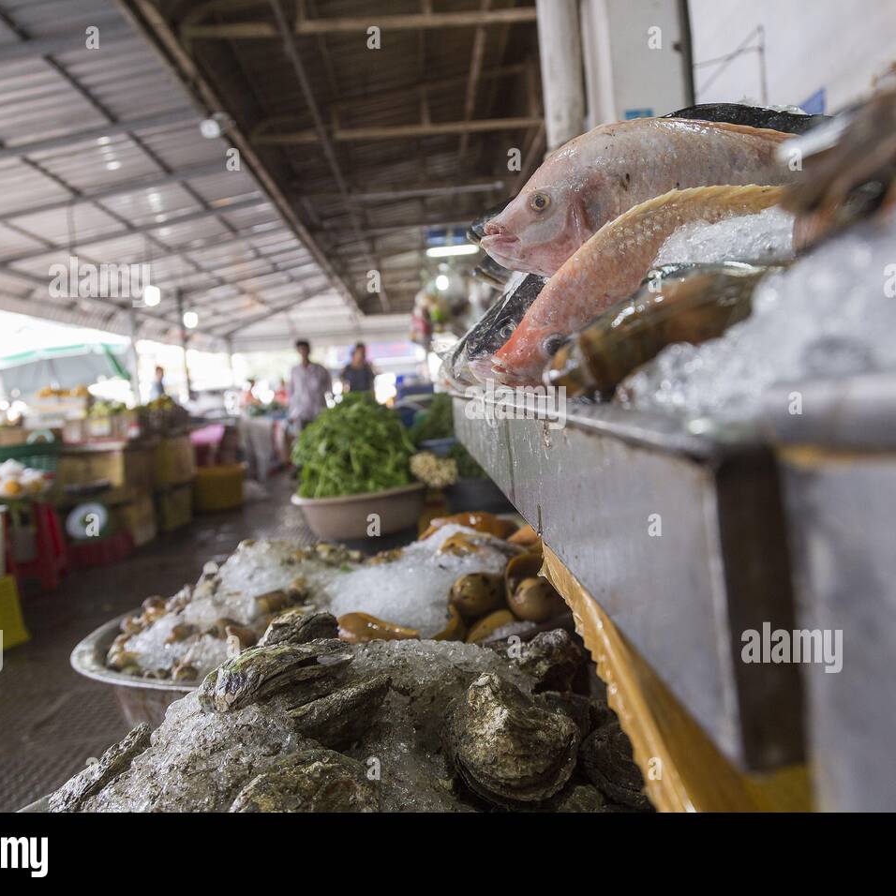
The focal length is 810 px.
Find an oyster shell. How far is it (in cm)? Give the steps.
Position in the image: (271, 672)
Edge pixels: (199, 694), (350, 649)
Size in pixels = sqrt((350 - 199)^2 + (694 - 649)^2) = 158 px
True size ≈ 13.0 cm
Distance = focal length * true size / size in pixels = 810 * 13.0 / 158 = 66.6 cm
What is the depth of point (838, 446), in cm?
27.4
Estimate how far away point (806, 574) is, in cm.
28.7
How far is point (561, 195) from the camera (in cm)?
65.2
